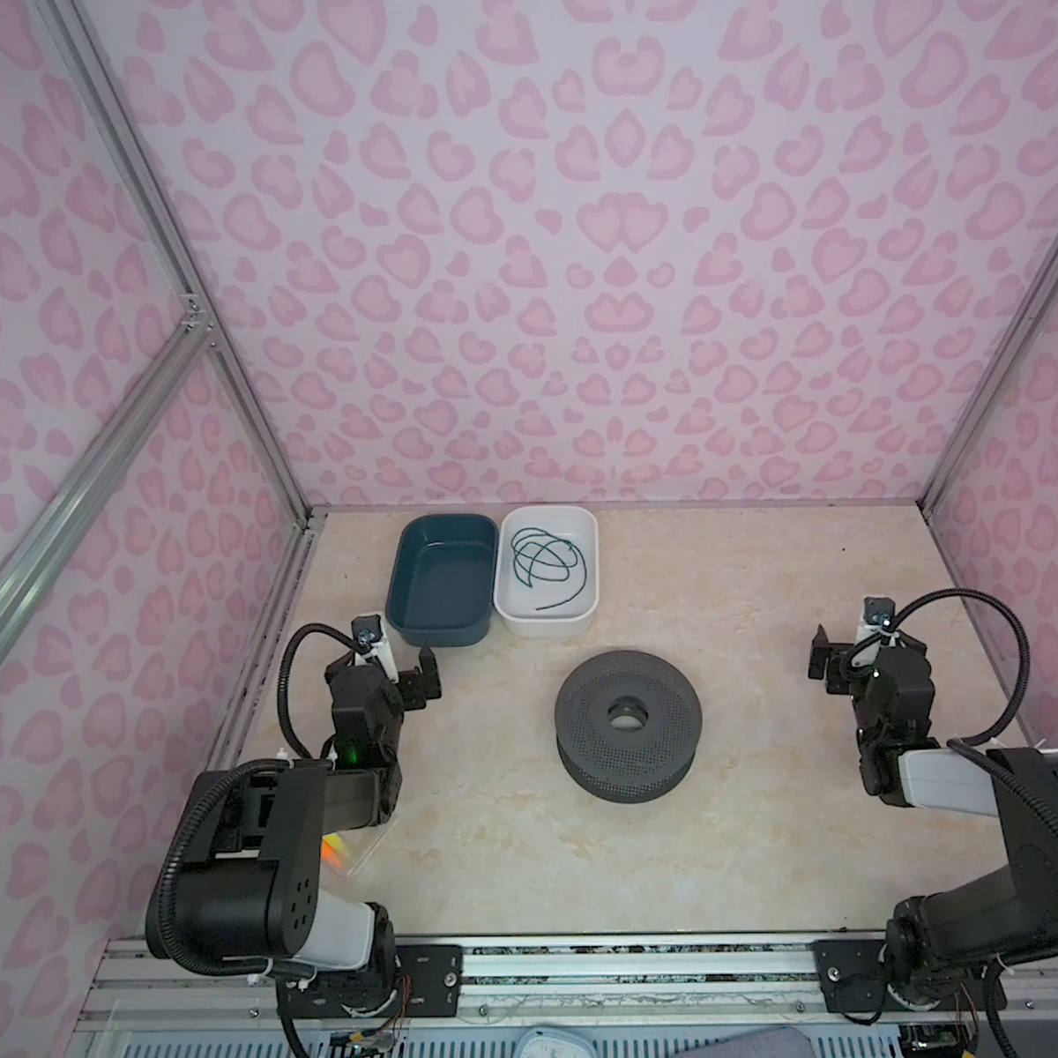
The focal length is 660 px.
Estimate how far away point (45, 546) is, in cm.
65.7
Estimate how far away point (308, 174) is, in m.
0.838
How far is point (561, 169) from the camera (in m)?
0.845
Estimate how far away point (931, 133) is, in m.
0.808
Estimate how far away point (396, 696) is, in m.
0.821
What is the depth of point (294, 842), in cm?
46.2
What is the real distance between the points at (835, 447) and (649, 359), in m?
0.389
